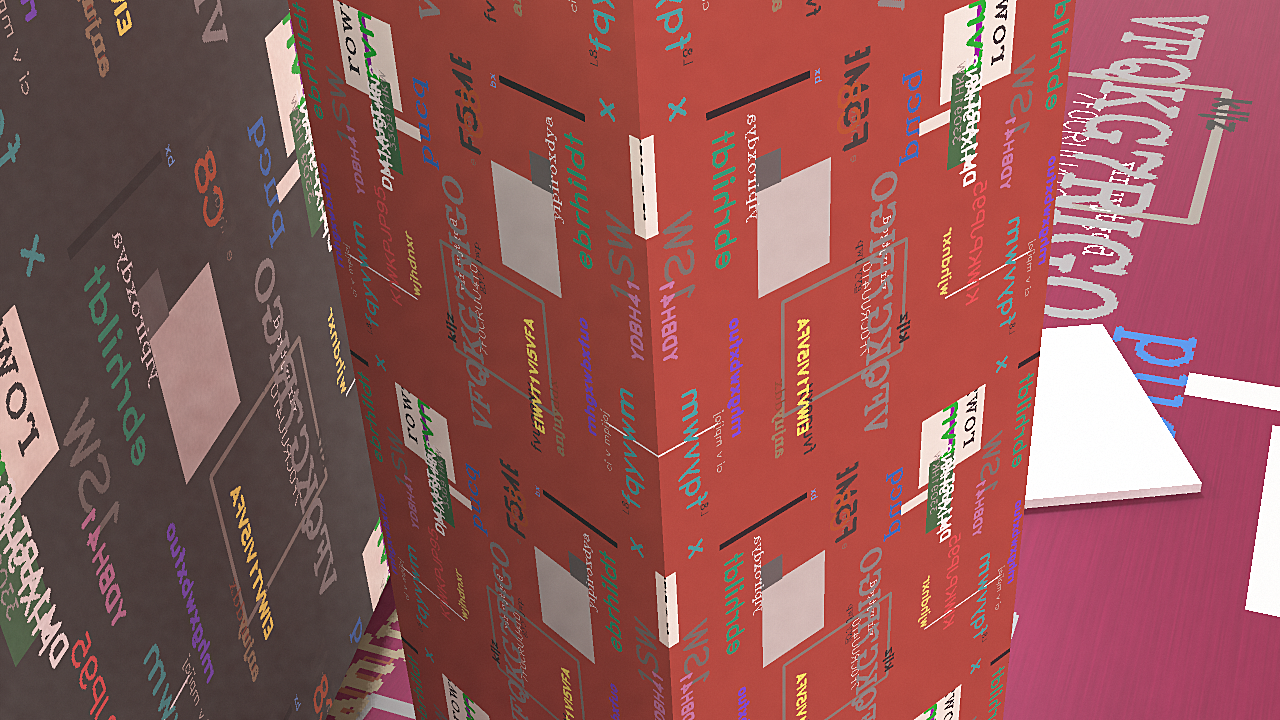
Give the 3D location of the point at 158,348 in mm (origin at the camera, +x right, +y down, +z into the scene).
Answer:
(-72, -2, 240)

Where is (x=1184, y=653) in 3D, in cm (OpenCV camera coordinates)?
(11.0, 5.9, 32.3)

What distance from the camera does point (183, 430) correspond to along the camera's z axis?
25.0 centimetres

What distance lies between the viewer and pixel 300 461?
0.299 metres

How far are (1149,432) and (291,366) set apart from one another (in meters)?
0.206

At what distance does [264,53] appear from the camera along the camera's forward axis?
27.3cm

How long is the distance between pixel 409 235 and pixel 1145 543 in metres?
0.213

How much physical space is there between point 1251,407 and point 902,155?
0.244 metres

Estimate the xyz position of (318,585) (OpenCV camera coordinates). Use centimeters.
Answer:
(-6.3, 4.4, 31.1)

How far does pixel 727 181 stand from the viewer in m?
0.165

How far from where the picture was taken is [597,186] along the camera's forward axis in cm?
16.4

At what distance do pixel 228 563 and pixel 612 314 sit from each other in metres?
0.124

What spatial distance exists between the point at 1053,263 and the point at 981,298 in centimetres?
26.1

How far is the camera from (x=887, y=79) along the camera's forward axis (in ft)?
0.577

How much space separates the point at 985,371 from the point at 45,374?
124 mm

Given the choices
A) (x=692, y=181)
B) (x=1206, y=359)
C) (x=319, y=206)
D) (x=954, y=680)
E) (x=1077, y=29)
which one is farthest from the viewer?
(x=1077, y=29)

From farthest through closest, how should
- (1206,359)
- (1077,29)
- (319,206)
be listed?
(1077,29)
(1206,359)
(319,206)

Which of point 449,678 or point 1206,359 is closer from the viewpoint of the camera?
point 449,678

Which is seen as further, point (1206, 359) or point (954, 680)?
point (1206, 359)

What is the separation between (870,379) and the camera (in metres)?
0.196

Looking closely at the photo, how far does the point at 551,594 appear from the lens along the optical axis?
21.0cm

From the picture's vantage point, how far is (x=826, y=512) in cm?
20.2
